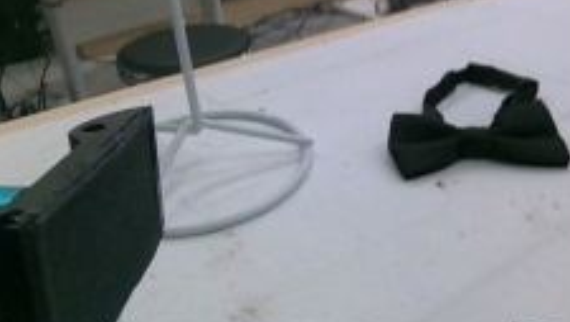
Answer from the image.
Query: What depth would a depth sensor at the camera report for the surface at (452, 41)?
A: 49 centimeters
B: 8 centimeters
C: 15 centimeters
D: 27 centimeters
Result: A: 49 centimeters
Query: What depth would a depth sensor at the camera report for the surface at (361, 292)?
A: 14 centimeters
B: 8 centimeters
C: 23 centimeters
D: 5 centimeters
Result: C: 23 centimeters
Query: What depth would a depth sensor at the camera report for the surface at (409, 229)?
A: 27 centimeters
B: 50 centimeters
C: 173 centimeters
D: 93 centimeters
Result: A: 27 centimeters
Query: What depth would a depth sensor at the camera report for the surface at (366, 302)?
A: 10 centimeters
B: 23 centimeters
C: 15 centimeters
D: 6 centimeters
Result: B: 23 centimeters
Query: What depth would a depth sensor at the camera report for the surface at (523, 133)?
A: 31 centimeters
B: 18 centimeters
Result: A: 31 centimeters
